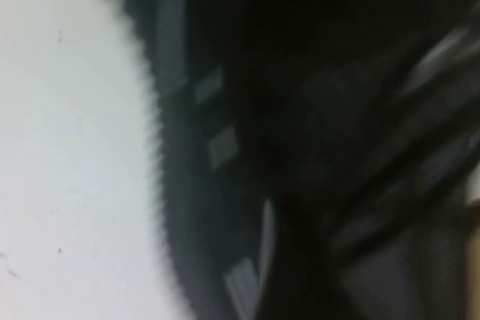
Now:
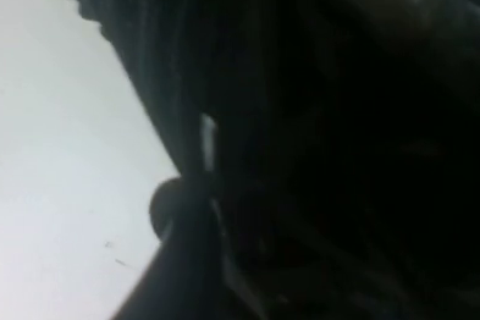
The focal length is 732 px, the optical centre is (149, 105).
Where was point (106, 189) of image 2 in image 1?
[9, 200]
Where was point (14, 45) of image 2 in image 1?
out of view
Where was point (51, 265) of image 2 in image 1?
out of view
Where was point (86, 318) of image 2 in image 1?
out of view
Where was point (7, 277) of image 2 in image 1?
out of view
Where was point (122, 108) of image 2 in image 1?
[32, 124]
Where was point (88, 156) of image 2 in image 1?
out of view
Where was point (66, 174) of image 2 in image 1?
out of view
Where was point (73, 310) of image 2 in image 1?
out of view
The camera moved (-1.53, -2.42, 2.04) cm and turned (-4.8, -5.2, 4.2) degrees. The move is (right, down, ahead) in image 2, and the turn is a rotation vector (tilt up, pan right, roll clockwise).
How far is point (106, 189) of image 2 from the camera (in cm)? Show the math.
In image 1: (9, 200)
Lens distortion: small
Corrected for the turn = (9, 200) rotated by (4.8, 5.2, -4.2) degrees = (83, 145)
Disparity in y = 145 - 189 = -44 px
Pixels from centre = 145 - 105 = 40 px
Depth = (focal length * move down - pixels from centre * move ahead) / disparity = (732 * (-2.42) - 40 * 2.04) / (-44) = (-1771.44 - 81.6) / (-44) = -1853.04 / (-44) = 42.1 cm
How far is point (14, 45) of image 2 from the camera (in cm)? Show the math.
In image 1: out of view, so can't triangulate
Depth ~ 44.9 cm
